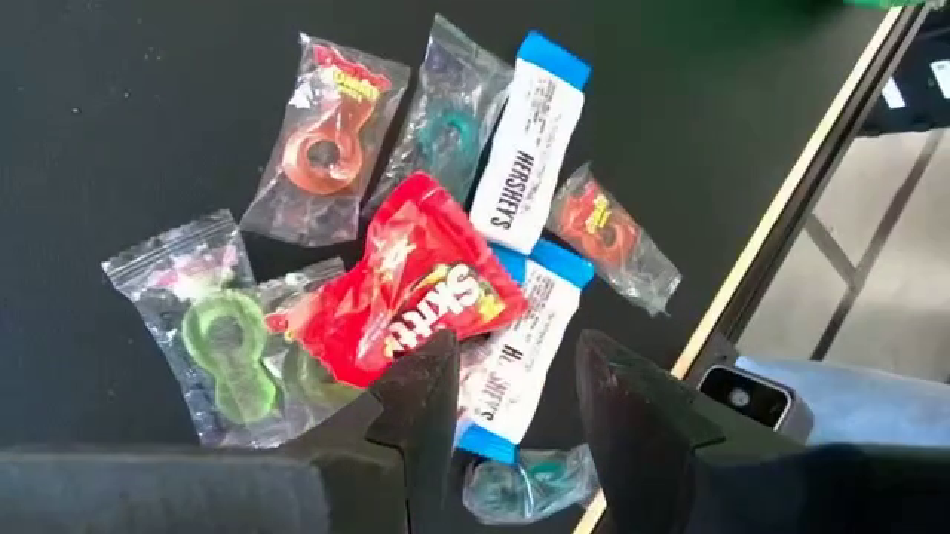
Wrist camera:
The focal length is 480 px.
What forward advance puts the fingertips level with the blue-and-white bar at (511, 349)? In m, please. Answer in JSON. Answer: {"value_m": 0.078}
